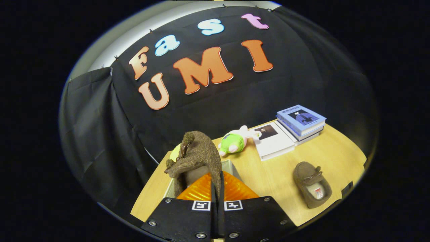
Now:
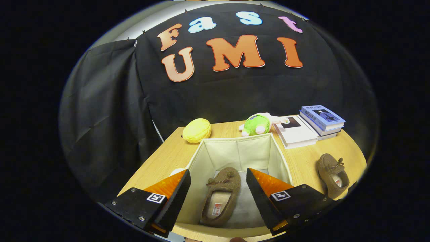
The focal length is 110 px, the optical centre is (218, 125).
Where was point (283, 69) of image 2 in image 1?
[253, 76]
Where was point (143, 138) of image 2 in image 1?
[140, 165]
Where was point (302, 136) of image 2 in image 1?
[278, 146]
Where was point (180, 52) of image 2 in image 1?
[152, 79]
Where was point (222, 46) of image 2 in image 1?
[188, 67]
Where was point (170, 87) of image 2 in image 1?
[152, 115]
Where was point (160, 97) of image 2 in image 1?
[146, 125]
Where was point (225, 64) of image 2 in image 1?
[195, 85]
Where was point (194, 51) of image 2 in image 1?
[164, 76]
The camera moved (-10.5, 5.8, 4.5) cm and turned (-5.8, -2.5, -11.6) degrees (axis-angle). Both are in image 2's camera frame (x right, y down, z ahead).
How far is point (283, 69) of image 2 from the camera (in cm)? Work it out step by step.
Same point in image 1: (253, 76)
Lens distortion: too large to triangulate
Depth: about 57.2 cm
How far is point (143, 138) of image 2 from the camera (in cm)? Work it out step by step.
Same point in image 1: (140, 165)
Lens distortion: too large to triangulate
Depth: about 83.4 cm
